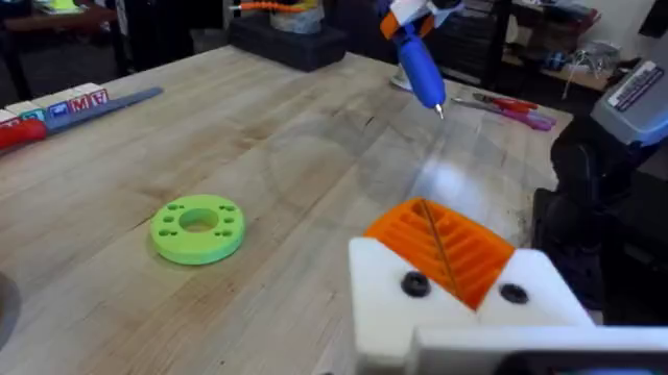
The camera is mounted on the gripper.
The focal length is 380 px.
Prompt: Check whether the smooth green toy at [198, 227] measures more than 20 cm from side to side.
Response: No.

